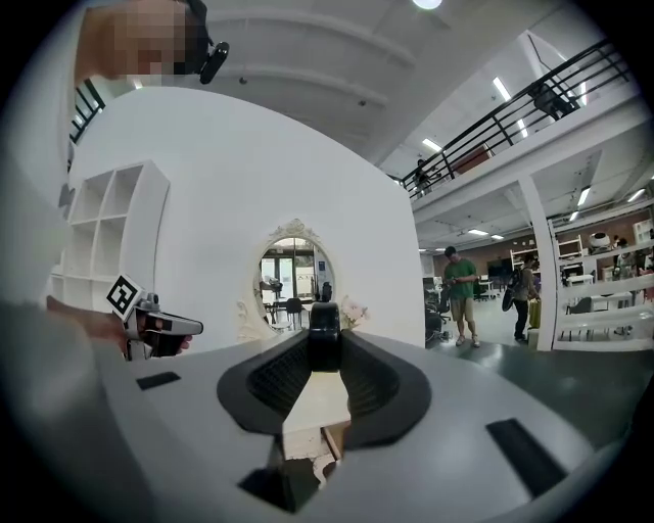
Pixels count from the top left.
Question: How far away from the viewer does point column 448, row 147 sit? Reply in plain English.
Answer: Depth: 85.7 inches.

Question: the depth at the black makeup tube at column 323, row 335? Reply in plain English.
Answer: 3.7 inches from the camera.

Question: How far from the camera would you say point column 390, row 193 is? Reply in plain English.
Answer: Its depth is about 47.7 inches.

Question: I'd like the distance from the camera to point column 375, row 128. Reply in plain English.
Answer: I'd estimate 137.9 inches.

Question: When you look at this picture and think about how far things are from the camera, which would you say is nearer, point column 393, row 169 or point column 318, row 230? Reply in plain English.
Answer: Point column 318, row 230 is in front.

Question: depth from camera for point column 338, row 146
Reply in plain English.
Answer: Roughly 44.4 inches from the viewpoint.

Question: For this image, determine the depth of point column 224, row 205. Reply in plain English.
Answer: Roughly 29.6 inches.

